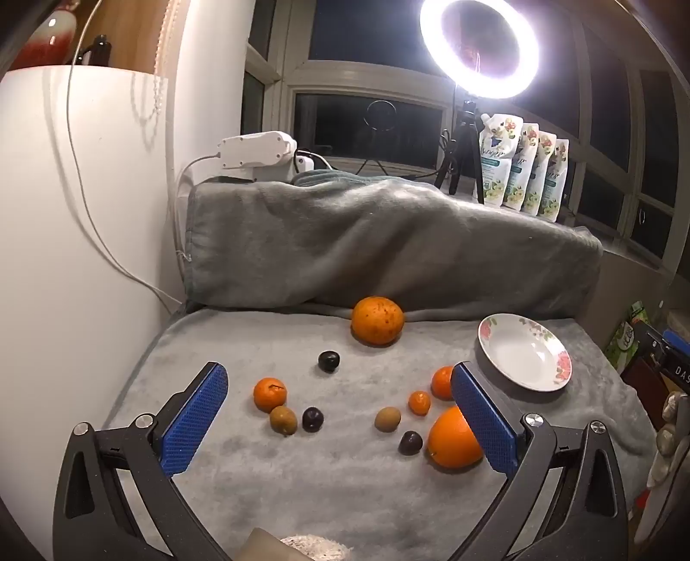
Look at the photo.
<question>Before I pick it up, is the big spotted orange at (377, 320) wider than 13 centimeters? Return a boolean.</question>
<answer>False</answer>
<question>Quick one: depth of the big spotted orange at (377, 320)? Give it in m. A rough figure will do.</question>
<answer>About 0.35 meters</answer>
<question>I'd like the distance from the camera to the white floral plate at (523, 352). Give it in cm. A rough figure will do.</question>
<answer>About 35 centimeters</answer>
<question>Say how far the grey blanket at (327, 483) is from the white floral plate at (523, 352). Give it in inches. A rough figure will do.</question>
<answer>About 14 inches</answer>
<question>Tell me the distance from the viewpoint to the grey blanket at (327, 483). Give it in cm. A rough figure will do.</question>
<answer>About 19 centimeters</answer>
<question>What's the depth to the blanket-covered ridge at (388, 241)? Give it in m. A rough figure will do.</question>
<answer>About 0.37 meters</answer>
